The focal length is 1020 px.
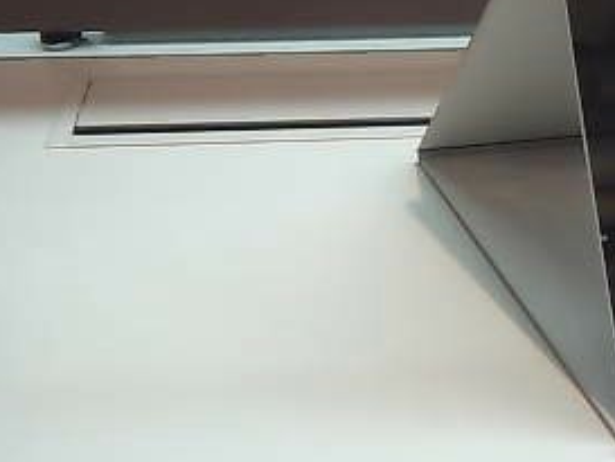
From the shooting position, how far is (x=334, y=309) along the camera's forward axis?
422mm

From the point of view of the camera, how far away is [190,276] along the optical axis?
44.6 centimetres

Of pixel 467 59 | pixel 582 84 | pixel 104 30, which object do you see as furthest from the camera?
pixel 104 30

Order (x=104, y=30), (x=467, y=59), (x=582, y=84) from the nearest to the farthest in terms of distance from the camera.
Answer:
(x=582, y=84) → (x=467, y=59) → (x=104, y=30)

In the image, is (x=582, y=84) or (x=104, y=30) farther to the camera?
(x=104, y=30)

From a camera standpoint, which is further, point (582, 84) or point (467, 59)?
point (467, 59)

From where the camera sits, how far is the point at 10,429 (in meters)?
0.357

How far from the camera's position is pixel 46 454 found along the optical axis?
13.60 inches

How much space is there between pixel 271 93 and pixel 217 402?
30.1 centimetres

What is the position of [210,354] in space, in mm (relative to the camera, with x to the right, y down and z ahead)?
(-37, 48, 395)

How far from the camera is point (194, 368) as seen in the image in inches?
15.26

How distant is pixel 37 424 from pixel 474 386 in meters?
0.157

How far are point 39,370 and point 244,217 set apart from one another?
140mm

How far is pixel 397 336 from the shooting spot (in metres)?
0.406

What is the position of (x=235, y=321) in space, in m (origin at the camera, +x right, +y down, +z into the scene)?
(-0.029, 0.037, 0.416)

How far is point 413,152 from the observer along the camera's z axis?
55.8cm

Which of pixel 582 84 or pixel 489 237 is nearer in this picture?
pixel 582 84

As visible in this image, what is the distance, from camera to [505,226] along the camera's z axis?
0.478 meters

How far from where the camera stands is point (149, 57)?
68.6 cm

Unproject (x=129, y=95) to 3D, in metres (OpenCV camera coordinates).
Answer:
(-0.109, -0.083, 0.628)

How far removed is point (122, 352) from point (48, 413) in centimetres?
4.2

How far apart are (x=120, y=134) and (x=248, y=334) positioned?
0.213m

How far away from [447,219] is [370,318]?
94 mm
